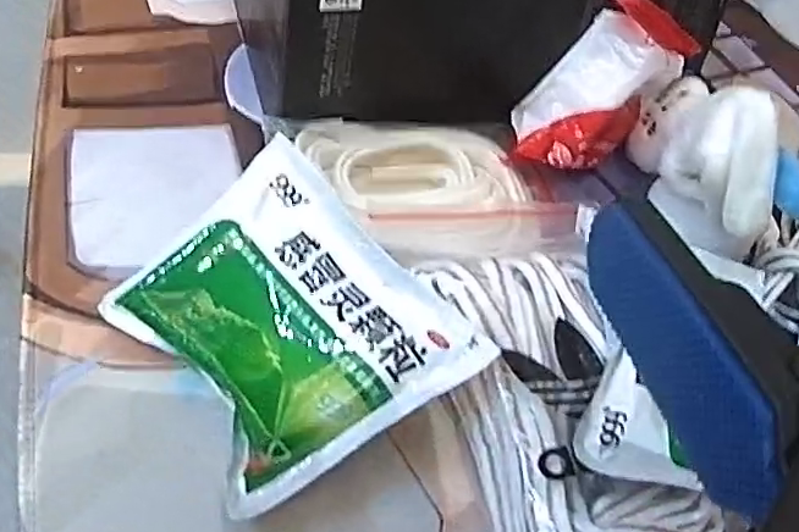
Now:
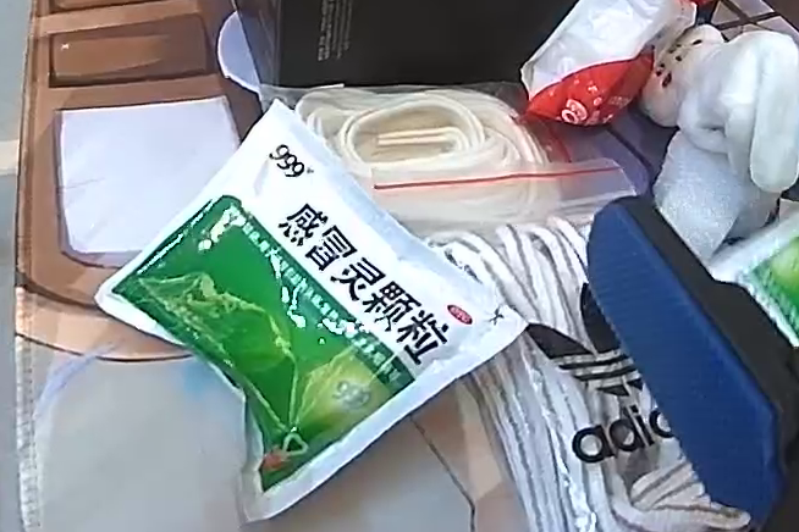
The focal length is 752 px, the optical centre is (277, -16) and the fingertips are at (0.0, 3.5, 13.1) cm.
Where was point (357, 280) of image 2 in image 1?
[344, 303]
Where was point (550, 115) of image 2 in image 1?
[536, 157]
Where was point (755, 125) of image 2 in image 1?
[730, 174]
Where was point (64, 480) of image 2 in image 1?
[59, 475]
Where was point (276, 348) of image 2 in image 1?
[267, 361]
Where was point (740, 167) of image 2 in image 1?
[715, 214]
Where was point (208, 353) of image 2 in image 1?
[202, 363]
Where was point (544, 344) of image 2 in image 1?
[517, 368]
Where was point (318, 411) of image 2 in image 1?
[302, 422]
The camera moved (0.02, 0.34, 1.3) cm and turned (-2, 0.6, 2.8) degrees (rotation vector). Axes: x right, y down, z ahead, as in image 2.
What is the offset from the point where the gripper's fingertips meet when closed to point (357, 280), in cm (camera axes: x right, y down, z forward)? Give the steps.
Match in image 1: (344, 303)
Lens distortion: too large to triangulate
Estimated depth ≈ 15.8 cm
Right of the camera ≈ 1.8 cm
Down from the camera ≈ 6.6 cm
Offset = (right, down, depth) − fingertips = (1.8, 6.6, 15.8) − (0.0, 3.5, 13.1) = (1.8, 3.1, 2.7) cm
Between the fingers? no
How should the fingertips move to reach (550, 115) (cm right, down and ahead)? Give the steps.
Match in image 1: (536, 157)
Lens distortion: too large to triangulate
Estimated depth ≈ 21.3 cm
Right of the camera ≈ 8.2 cm
Down from the camera ≈ 3.9 cm
Offset = (right, down, depth) − fingertips = (8.2, 3.9, 21.3) − (0.0, 3.5, 13.1) = (8.2, 0.4, 8.2) cm
Between the fingers? no
